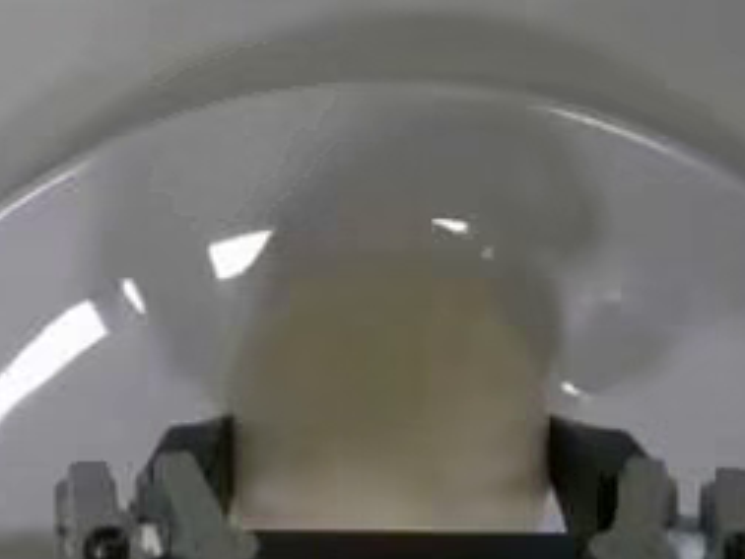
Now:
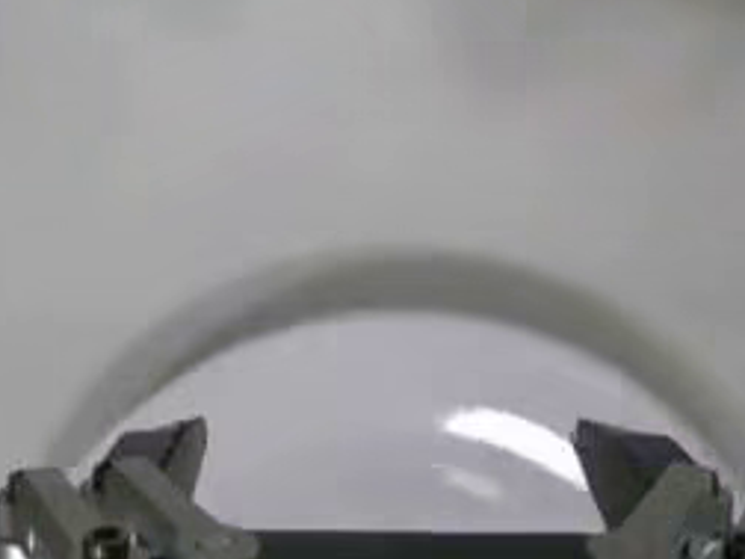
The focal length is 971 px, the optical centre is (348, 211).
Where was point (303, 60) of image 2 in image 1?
out of view
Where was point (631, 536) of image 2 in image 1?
on the gripper
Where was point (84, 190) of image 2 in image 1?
out of view
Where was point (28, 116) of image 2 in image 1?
out of view
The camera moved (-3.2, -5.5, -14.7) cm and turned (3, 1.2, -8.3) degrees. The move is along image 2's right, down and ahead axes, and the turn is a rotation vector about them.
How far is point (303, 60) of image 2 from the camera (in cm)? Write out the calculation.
Match in image 1: out of view, so can't triangulate
Estimated depth ≈ 40.2 cm
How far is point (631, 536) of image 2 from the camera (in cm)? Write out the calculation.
Match in image 1: it moves with the camera, so can't triangulate
Estimated depth ≈ 16.2 cm
